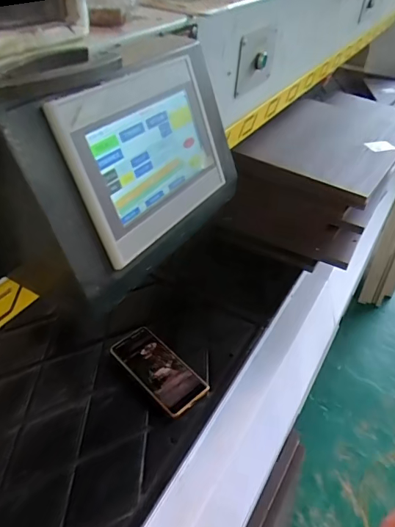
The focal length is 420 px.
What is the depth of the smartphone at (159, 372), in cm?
67.0
